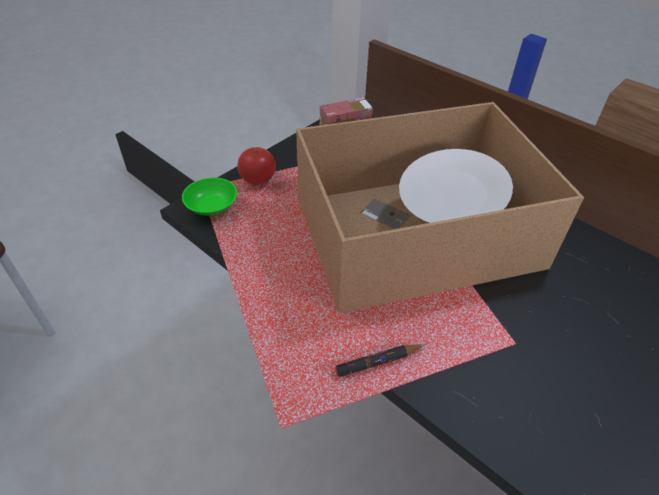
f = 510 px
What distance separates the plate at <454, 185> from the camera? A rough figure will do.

roughly 38 inches

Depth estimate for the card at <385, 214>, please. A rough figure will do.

roughly 40 inches

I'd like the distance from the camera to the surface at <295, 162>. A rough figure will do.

roughly 45 inches

